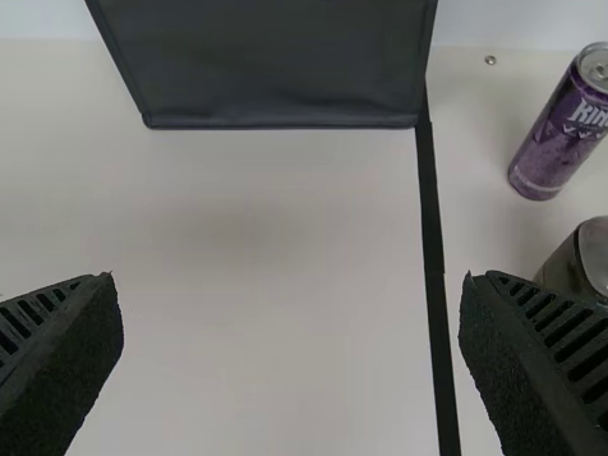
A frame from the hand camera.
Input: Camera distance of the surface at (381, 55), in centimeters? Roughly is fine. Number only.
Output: 46
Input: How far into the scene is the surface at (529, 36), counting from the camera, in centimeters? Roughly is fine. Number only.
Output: 58
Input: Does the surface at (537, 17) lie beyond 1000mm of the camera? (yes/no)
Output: No.
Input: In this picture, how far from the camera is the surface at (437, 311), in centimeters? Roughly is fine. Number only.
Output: 45
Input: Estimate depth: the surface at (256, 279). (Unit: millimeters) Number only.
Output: 466
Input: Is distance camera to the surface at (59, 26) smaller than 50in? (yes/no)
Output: Yes.
